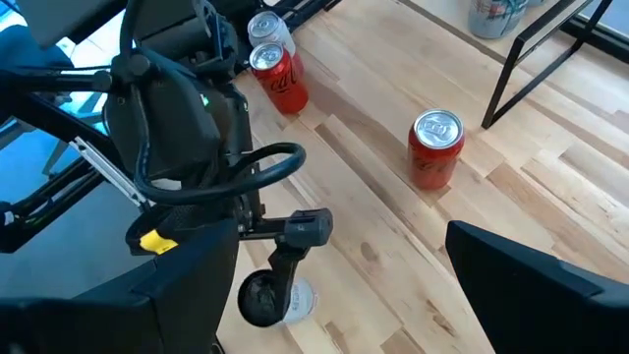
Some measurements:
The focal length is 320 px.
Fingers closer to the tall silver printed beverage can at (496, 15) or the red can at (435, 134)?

It would be the red can.

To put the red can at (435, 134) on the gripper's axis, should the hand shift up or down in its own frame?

Go down.

